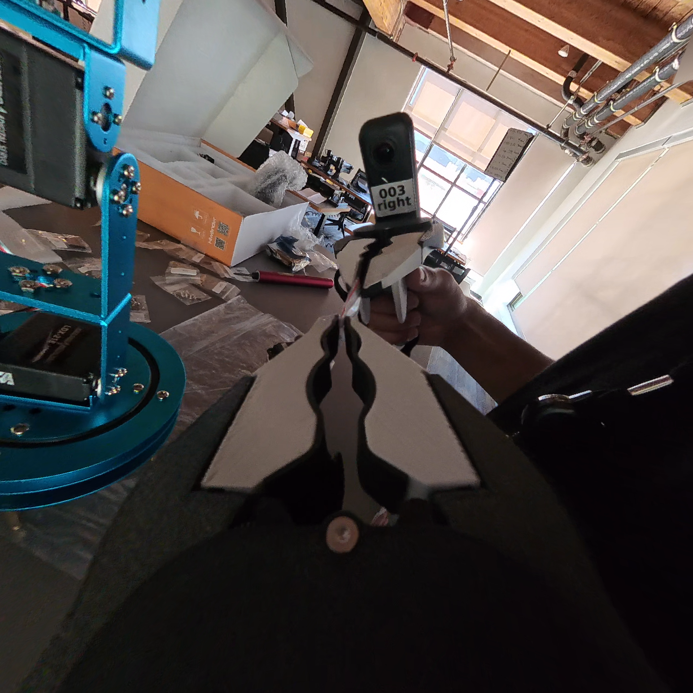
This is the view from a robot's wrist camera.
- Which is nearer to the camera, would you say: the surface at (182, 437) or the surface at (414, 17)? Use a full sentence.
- Of the surface at (182, 437) and the surface at (414, 17), the one in front from the camera's view is the surface at (182, 437).
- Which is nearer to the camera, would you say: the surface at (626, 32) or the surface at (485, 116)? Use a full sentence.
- Of the surface at (626, 32) and the surface at (485, 116), the one in front from the camera's view is the surface at (626, 32).
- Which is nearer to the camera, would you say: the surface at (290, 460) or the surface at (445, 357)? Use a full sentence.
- Of the surface at (290, 460) and the surface at (445, 357), the one in front from the camera's view is the surface at (290, 460).
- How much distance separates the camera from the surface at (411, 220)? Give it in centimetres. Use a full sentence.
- Looking through the camera, the surface at (411, 220) is about 26 cm away.
